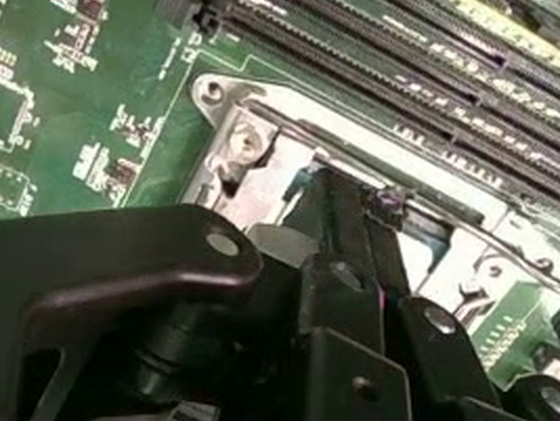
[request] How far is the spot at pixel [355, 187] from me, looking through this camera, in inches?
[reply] ~6.1 in.
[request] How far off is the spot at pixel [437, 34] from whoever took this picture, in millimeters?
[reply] ~184 mm.
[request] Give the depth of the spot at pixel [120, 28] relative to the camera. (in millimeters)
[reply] ~191 mm.
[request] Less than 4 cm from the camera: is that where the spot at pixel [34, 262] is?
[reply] No.
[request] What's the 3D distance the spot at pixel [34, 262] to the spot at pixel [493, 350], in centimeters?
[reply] ~16.3 cm.
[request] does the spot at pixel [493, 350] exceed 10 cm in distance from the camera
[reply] Yes.
